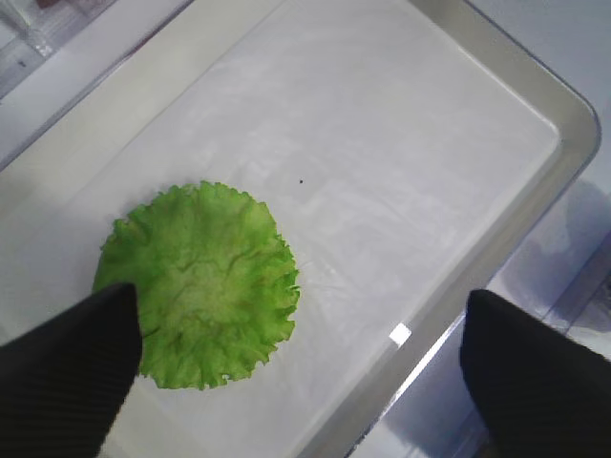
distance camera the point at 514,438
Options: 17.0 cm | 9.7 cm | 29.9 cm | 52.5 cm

9.7 cm

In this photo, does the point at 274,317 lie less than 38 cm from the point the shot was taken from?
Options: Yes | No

Yes

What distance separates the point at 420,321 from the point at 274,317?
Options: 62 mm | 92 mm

92 mm

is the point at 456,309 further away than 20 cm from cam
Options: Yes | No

Yes

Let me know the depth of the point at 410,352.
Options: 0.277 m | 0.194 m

0.277 m

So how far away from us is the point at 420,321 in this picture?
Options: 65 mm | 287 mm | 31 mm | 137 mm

287 mm

